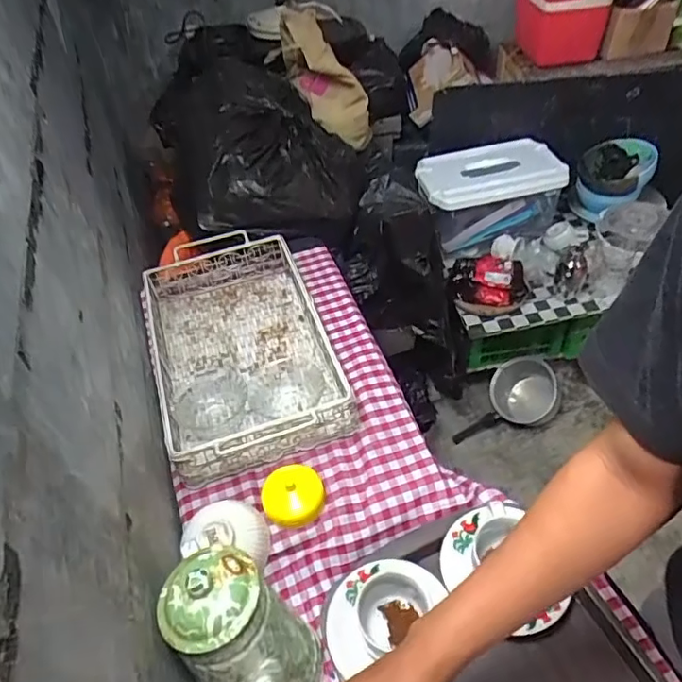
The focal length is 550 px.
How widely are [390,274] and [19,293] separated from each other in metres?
0.902

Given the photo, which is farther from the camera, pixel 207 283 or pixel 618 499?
pixel 207 283

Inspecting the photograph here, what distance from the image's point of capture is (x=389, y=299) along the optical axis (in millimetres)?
1308

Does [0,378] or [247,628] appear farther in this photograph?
[247,628]

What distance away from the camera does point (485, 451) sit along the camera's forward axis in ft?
5.452

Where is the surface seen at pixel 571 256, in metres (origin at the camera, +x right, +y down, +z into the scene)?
(0.580, -0.212, 1.388)

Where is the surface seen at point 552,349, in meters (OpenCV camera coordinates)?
(0.641, 0.027, 1.678)

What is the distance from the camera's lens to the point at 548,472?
1.603 m

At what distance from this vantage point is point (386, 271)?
1.242 m

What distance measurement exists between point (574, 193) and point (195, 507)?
141.8 cm

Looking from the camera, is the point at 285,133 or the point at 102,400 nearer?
the point at 102,400

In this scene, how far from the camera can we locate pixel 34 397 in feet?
1.298

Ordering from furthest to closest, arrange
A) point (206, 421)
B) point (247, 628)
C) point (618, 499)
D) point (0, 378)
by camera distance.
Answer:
point (206, 421)
point (247, 628)
point (618, 499)
point (0, 378)

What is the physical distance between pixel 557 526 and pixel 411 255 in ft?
2.905

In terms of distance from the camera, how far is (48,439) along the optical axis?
0.399m

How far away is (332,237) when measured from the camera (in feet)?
3.878

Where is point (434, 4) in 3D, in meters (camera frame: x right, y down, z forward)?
(0.307, -1.099, 1.803)

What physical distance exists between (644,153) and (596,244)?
337 millimetres

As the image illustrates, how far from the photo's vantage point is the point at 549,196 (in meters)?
1.579

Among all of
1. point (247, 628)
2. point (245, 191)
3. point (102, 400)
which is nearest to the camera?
point (247, 628)

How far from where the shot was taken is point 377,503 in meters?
0.717

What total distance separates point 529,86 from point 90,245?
1.383m

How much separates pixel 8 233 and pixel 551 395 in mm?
1589
